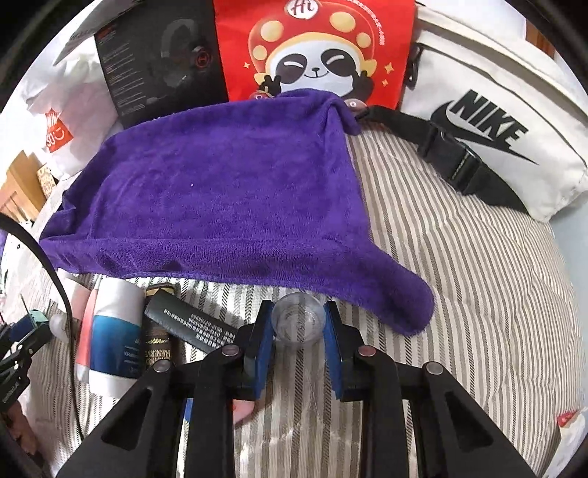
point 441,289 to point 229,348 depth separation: 5.8 cm
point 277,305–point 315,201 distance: 8.4 cm
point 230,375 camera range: 6.4 cm
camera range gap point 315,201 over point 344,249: 6.0 cm
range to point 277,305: 12.6 cm
